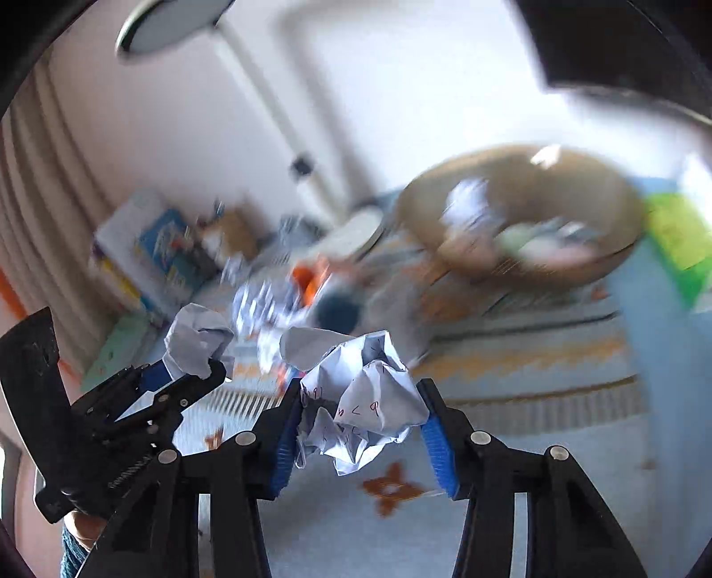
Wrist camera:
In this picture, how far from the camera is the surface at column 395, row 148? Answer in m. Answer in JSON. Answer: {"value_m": 0.371}
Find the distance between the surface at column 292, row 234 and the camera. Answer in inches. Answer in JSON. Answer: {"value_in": 15.7}
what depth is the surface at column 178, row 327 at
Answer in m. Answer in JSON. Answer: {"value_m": 0.143}
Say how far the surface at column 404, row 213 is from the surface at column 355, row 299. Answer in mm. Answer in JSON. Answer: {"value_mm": 130}
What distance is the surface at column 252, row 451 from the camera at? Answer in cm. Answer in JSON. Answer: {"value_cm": 7.0}
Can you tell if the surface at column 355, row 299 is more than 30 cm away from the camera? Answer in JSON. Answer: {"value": false}
